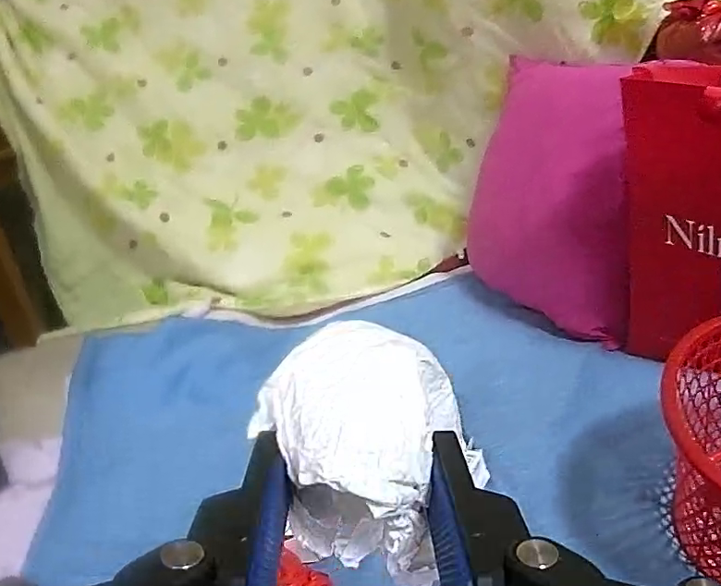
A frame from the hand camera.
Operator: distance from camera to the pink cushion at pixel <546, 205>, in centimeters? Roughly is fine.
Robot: ~70 centimeters
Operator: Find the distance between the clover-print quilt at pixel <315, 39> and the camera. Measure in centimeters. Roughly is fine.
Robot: ~110 centimeters
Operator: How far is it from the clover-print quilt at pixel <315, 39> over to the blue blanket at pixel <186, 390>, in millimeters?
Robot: ~760 millimeters
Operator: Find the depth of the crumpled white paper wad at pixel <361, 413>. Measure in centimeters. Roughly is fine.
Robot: ~12 centimeters
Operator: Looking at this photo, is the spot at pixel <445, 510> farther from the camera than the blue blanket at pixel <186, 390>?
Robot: No
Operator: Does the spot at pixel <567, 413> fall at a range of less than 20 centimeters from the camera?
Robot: No
